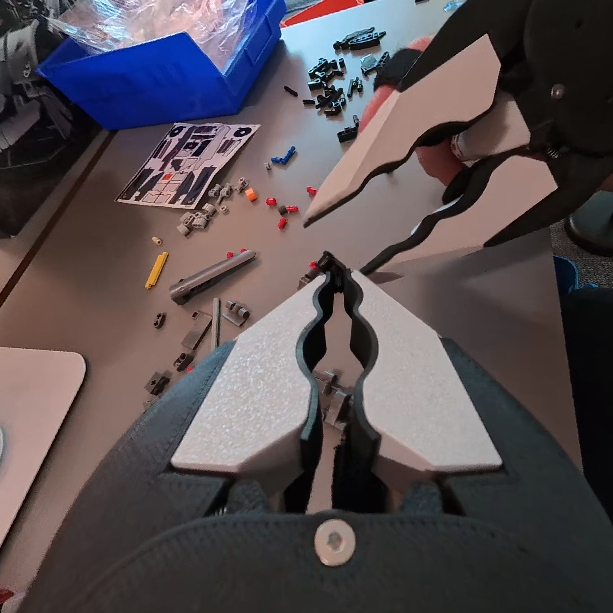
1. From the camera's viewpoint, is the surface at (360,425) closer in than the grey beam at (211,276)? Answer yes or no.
Yes
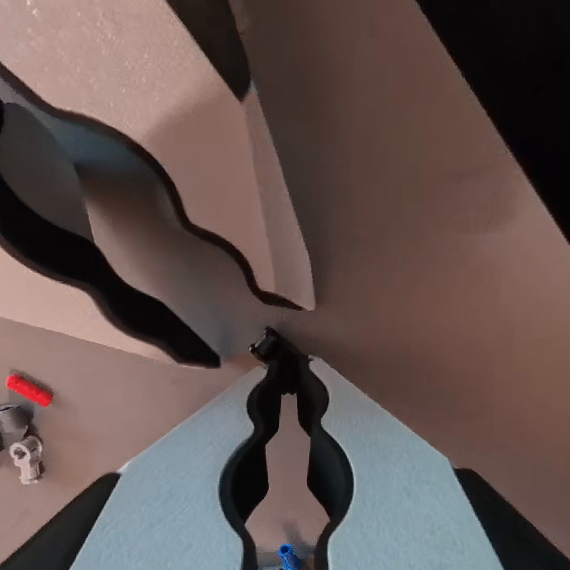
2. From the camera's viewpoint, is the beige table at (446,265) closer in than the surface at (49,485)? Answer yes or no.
Yes
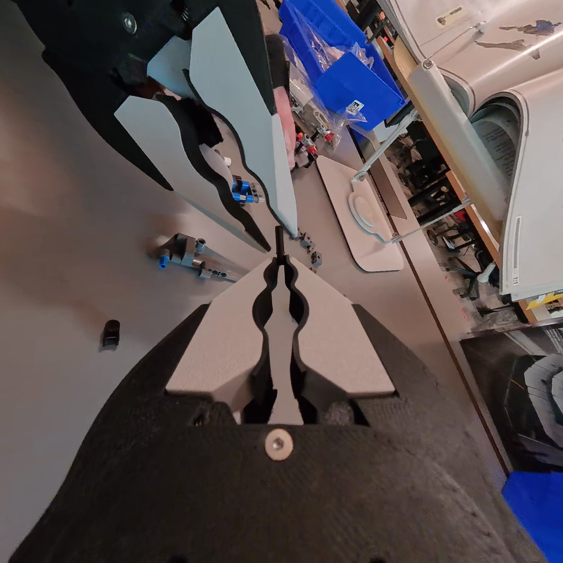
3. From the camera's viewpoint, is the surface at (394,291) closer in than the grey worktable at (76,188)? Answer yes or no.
No
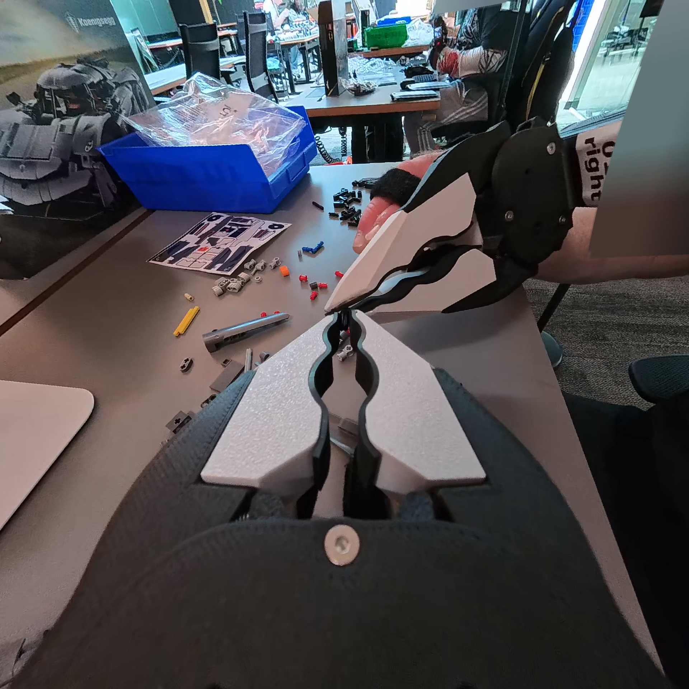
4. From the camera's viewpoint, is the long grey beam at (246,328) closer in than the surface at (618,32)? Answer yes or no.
Yes
